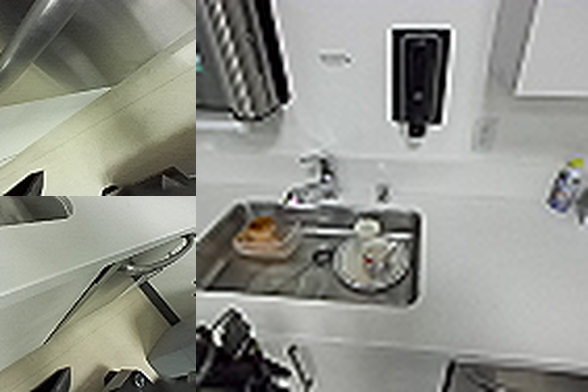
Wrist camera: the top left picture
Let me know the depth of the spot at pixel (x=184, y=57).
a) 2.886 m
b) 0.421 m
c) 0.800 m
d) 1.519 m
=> c
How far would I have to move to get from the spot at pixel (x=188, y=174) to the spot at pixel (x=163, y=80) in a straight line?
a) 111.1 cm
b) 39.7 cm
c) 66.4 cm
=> b
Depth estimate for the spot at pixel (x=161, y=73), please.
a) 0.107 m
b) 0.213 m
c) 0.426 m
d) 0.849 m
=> d
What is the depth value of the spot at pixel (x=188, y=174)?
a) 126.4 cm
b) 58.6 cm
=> b
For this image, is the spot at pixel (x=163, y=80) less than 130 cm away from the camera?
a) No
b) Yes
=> b
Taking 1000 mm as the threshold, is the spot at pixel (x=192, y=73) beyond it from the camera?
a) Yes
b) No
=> b
